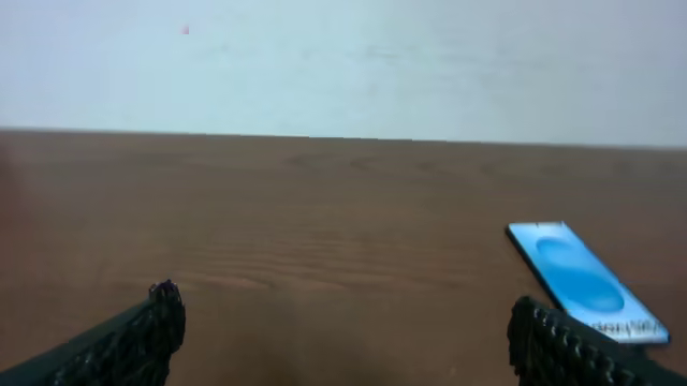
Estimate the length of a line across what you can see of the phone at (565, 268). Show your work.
True size ≈ 14.8 cm
Edges: (521, 223), (637, 343)
Apparent size = √((637 - 521)² + (343 - 223)²) = 167 px
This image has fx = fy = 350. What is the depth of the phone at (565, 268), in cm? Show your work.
Depth = focal length × true size / apparent size = 350 × 14.8 / 167 = 31.0 cm
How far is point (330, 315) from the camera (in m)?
0.29
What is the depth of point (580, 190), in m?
0.49
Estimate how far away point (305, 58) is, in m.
0.54
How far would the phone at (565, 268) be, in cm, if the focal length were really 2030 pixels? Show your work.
Depth = focal length × true size / apparent size = 2030 × 14.8 / 167 = 179.9 cm
